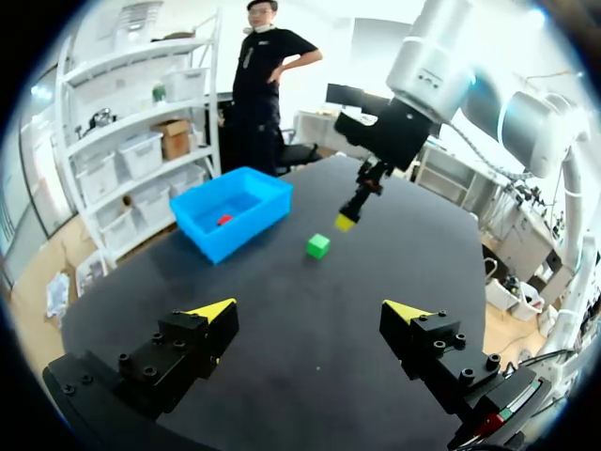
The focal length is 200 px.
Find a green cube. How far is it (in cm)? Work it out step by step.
Pixel: (318, 246)
Endpoints: (312, 256), (324, 235)
Size in the image = sqrt((324 - 312)**2 + (256 - 235)**2) = 24 px
True size ~ 4.4 cm
Distance = focal length * true size / size in the image = 200 * 4.4 / 24 = 36.7 cm
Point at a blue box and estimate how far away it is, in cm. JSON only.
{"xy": [226, 240], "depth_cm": 32.7}
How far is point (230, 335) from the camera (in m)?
0.092
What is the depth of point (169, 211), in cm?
122.6
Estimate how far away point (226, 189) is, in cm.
46.1
